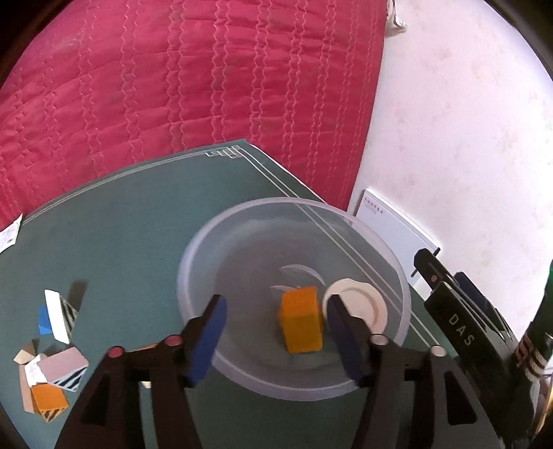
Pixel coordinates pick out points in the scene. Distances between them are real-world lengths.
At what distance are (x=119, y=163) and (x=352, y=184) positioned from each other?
84.6cm

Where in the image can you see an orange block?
[301,321]

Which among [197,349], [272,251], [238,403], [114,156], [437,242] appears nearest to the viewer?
[197,349]

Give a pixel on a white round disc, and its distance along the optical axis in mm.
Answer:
[359,304], 184 mm

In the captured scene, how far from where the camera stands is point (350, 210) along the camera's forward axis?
95.8cm

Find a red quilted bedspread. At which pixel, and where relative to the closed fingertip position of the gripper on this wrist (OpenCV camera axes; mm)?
(173, 86), offset (-220, -363, 189)

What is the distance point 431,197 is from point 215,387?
0.79 m

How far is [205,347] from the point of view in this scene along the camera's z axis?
0.08 meters

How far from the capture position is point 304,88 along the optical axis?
1.531 feet

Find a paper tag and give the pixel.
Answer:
[10, 235]

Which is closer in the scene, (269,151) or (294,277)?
(294,277)

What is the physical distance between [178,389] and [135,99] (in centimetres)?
49.6

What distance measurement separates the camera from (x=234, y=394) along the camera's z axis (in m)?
0.14

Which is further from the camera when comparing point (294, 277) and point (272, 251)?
point (272, 251)

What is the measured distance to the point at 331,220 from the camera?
0.884 ft

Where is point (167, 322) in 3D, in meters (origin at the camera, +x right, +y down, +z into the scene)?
(-0.105, 0.076, 0.173)

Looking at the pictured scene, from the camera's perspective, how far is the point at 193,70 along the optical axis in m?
0.32

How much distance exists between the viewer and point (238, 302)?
0.20 meters

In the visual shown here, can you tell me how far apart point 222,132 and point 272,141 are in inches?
5.75

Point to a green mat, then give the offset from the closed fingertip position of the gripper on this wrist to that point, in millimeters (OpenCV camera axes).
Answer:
[121,225], offset (-230, -61, 121)

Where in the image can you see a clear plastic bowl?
(183, 276)

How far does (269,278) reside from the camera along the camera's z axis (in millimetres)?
222

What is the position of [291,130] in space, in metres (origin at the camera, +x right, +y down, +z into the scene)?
(0.039, -0.316, 0.541)
